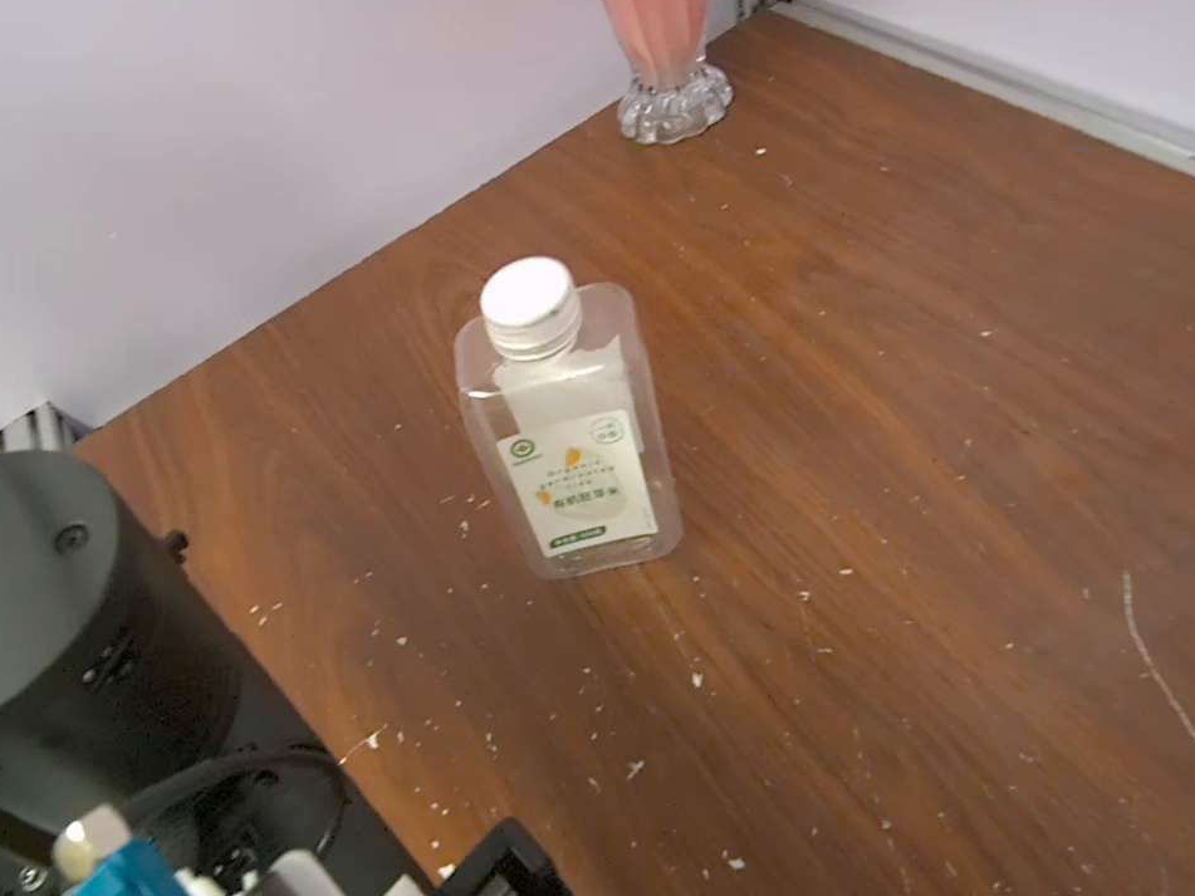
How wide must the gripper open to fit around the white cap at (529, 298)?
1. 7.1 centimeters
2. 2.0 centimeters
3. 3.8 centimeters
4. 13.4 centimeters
3. 3.8 centimeters
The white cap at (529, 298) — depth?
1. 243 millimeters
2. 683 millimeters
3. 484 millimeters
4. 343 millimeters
4. 343 millimeters
